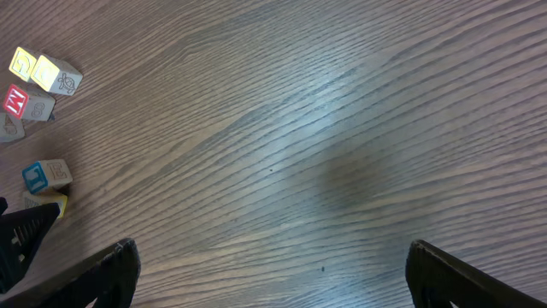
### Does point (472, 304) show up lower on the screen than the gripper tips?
yes

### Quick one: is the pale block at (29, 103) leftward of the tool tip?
yes

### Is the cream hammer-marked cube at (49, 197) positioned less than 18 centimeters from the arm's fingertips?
no

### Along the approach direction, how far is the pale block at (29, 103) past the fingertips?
23.0 centimeters

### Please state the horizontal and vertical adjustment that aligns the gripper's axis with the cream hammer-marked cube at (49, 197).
left by 25.8 centimeters, down by 10.8 centimeters

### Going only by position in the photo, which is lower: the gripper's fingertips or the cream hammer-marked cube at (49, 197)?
the gripper's fingertips

